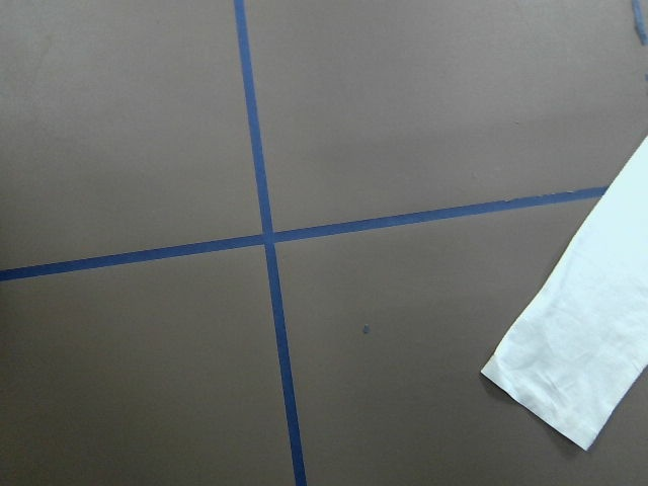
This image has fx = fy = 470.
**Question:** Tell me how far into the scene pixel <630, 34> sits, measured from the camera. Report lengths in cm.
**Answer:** 47.7 cm.

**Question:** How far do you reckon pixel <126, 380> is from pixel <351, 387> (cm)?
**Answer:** 20.8 cm.

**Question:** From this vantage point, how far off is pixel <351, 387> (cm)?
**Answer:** 43.8 cm.

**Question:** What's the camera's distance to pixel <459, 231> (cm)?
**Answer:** 45.4 cm.

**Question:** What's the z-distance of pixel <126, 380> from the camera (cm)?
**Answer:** 43.4 cm.

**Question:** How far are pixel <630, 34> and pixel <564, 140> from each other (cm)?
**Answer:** 13.5 cm.

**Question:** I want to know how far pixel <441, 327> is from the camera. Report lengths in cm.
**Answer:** 44.5 cm.

